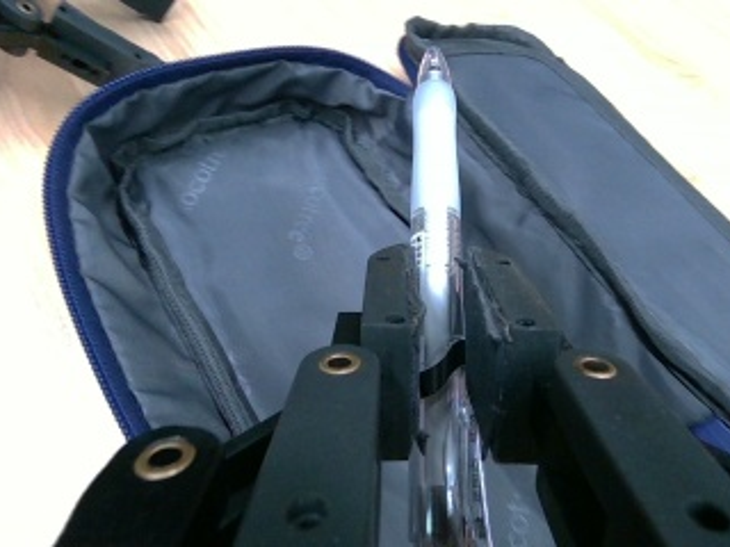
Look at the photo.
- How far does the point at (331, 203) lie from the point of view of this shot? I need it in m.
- ~0.191 meters.
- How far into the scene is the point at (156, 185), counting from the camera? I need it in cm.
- ~18.2 centimeters.
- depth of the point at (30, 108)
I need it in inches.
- ~8.4 inches.
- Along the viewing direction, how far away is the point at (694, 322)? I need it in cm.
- ~14.4 centimeters.
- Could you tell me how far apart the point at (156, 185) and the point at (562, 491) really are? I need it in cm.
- ~16.6 centimeters.
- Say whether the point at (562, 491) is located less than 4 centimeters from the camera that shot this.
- No.
